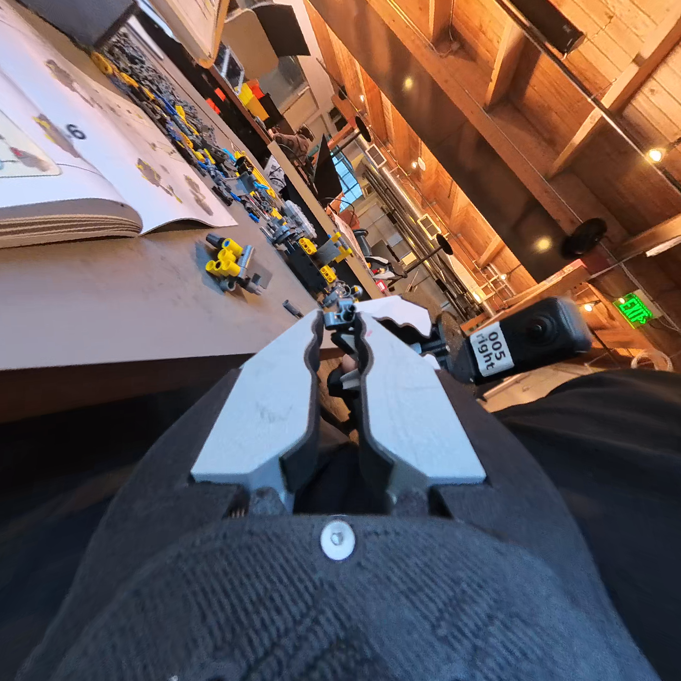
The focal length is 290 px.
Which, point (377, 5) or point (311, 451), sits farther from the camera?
point (377, 5)

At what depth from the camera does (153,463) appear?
6.6 cm

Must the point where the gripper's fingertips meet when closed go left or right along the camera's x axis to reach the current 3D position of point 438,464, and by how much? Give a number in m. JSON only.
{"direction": "right", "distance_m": 0.023}

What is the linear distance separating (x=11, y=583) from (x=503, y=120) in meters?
4.99

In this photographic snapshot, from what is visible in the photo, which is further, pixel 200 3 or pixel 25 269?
pixel 200 3

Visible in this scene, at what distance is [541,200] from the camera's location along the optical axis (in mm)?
3531

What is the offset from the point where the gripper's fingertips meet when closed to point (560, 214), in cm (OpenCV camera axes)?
(267.1, -151.5, 331.5)

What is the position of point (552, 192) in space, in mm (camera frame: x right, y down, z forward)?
(2572, -1794, 3462)

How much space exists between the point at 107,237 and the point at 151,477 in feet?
0.39

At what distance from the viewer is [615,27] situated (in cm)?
230.2

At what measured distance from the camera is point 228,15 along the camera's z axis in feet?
6.20

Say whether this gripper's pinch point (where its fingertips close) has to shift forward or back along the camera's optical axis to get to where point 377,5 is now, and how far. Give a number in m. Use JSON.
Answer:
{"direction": "forward", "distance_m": 3.921}

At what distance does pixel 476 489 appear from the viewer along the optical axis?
2.42 inches

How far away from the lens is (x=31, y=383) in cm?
7.9

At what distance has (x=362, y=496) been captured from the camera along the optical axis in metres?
0.21

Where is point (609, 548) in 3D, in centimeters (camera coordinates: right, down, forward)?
(13.0, 10.0, 13.8)

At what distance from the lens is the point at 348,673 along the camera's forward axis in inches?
1.46

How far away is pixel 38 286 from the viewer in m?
0.09

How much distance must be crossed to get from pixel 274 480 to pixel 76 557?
6.8 centimetres

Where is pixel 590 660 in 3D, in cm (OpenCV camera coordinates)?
(3.3, 4.3, 3.8)

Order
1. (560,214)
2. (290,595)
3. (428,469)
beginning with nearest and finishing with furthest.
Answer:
(290,595)
(428,469)
(560,214)

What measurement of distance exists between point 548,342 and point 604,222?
417.9 centimetres

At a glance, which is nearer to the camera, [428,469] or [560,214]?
[428,469]

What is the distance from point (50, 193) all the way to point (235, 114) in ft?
7.99

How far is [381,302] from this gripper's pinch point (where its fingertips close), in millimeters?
38

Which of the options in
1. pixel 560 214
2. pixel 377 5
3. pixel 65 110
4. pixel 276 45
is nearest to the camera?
pixel 65 110

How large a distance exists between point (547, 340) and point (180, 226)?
266 millimetres
